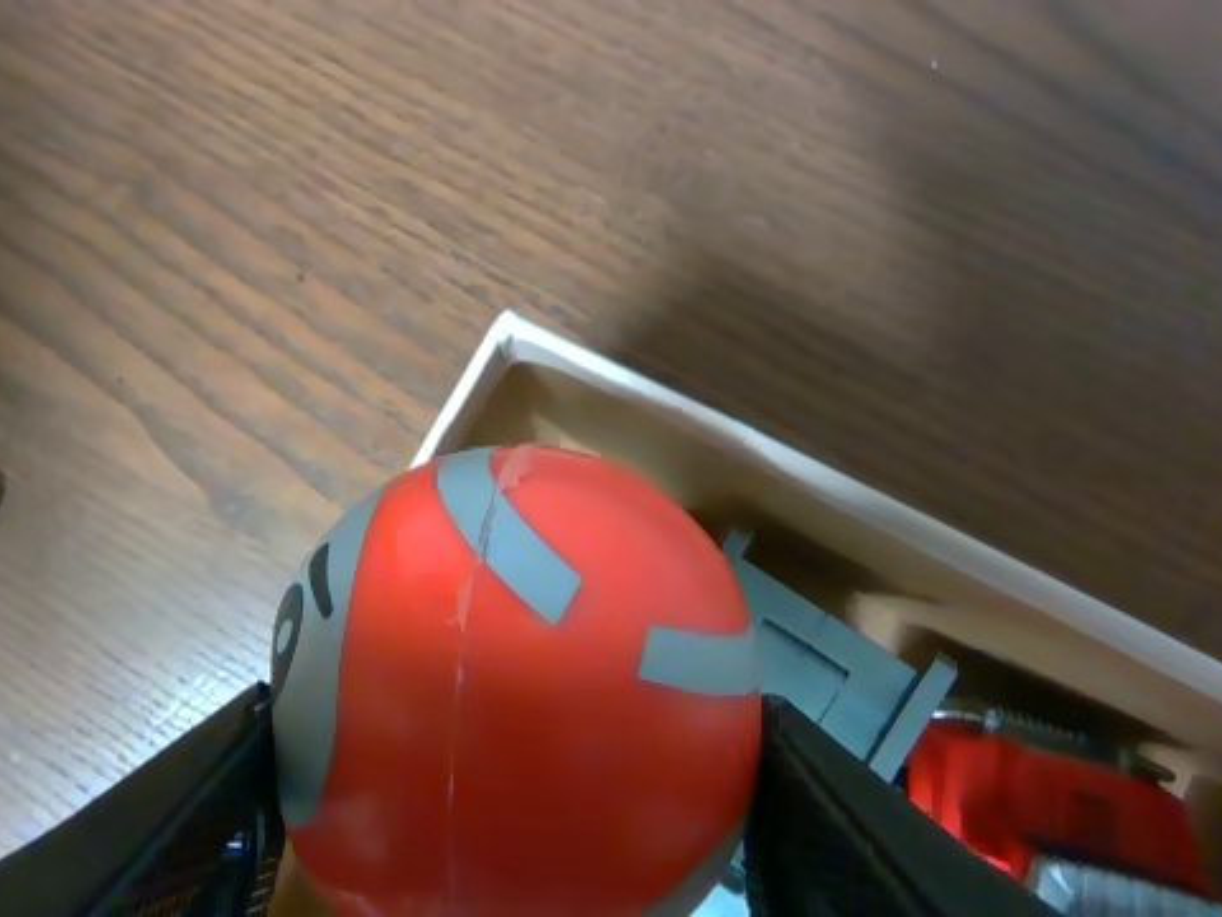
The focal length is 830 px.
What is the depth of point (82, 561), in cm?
22.6
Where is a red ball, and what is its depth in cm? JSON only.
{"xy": [515, 717], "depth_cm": 7.7}
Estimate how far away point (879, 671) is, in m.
0.15
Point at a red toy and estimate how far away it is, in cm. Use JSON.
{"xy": [1024, 801], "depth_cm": 15.8}
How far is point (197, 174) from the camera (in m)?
0.24
